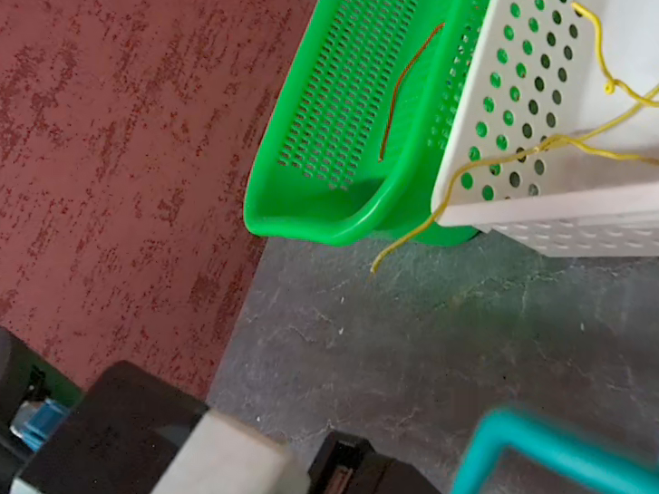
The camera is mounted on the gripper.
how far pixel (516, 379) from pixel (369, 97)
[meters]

0.329

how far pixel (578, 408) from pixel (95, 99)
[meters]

0.622

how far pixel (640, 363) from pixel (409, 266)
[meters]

0.218

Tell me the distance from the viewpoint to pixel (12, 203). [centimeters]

69.4

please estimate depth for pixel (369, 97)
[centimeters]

58.3

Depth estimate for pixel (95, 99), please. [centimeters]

72.4

